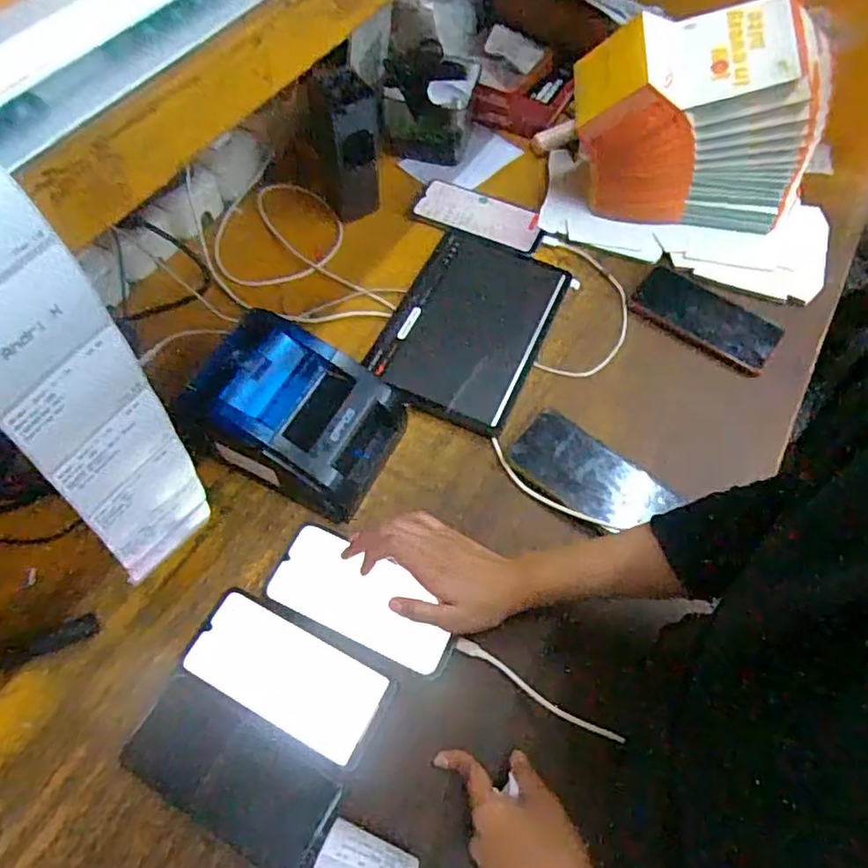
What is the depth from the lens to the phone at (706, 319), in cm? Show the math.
Edge pixels: (639, 283), (770, 357)
Actual span parallel to the image plane ≈ 17.2 cm
Span in the image = √((770 - 639)² + (357 - 283)²) = 150 px
Focal length ≈ 630 px
Depth = focal length · actual span / span in the image = 630 · 17.2 / 150 = 72.2 cm
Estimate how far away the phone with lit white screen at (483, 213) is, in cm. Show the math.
Edge pixels: (419, 198), (539, 237)
Actual span parallel to the image plane ≈ 15.9 cm
Span in the image = √((539 - 419)² + (237 - 198)²) = 126 px
Depth = focal length · actual span / span in the image = 630 · 15.9 / 126 = 79.5 cm
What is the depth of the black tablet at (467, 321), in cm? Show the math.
Edge pixels: (504, 246), (424, 411)
Actual span parallel to the image plane ≈ 20.4 cm
Span in the image = √((504 - 424)² + (411 - 246)²) = 183 px
Depth = focal length · actual span / span in the image = 630 · 20.4 / 183 = 70.2 cm
